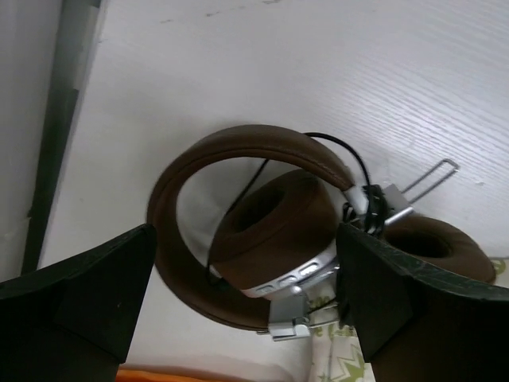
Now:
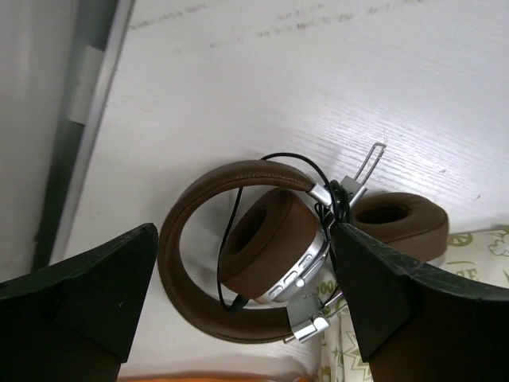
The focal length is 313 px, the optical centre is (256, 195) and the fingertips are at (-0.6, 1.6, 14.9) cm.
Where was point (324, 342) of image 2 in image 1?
[314, 362]
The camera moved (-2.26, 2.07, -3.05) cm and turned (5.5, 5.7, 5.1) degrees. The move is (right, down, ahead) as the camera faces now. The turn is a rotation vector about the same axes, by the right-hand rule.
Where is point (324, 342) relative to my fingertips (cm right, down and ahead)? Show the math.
Match in image 1: (314, 362)
Lens distortion: small
Corrected for the turn = (314, 362) rotated by (-5.5, -5.7, -5.1) degrees = (301, 395)
Disparity in y = 395 - 342 = 53 px
Pixels from centre = 395 - 195 = 200 px
Depth = (focal length * move down - pixels from centre * move ahead) / disparity = (313 * 2.07 - 200 * (-3.05)) / 53 = (647.91 - (-610)) / 53 = 1257.91 / 53 = 23.7 cm
Right of the camera = (x - centre x) * depth / focal length = (324 - 256) * 23.7 / 313 = 5.1 cm
Down from the camera = (y - centre y) * depth / focal length = (342 - 195) * 23.7 / 313 = 11.1 cm
Offset = (right, down, depth) - fingertips = (5.1, 11.1, 23.7) - (-0.6, 1.6, 14.9) = (5.7, 9.5, 8.8) cm
Between the fingers? no
